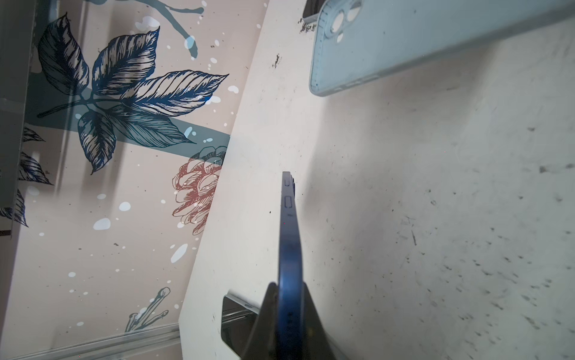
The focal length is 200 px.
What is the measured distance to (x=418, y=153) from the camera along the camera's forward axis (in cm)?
18.1

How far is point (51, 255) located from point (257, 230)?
0.501 metres

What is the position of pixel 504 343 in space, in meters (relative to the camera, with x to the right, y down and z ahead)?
(0.135, 0.096, 0.124)

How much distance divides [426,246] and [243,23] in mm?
586

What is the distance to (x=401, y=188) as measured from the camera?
0.613 ft

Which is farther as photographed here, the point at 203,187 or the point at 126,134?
the point at 203,187

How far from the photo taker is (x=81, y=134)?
42.9cm

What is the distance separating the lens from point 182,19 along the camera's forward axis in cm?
45.3

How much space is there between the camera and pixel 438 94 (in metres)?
0.176

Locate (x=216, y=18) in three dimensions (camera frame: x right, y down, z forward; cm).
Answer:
(-16.6, -35.3, 48.3)

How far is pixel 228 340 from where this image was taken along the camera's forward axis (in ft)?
1.189

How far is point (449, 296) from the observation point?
0.148m

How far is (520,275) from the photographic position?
124 mm

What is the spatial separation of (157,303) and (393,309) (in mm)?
720

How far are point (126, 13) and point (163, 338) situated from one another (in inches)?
32.55

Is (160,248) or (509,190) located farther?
(160,248)
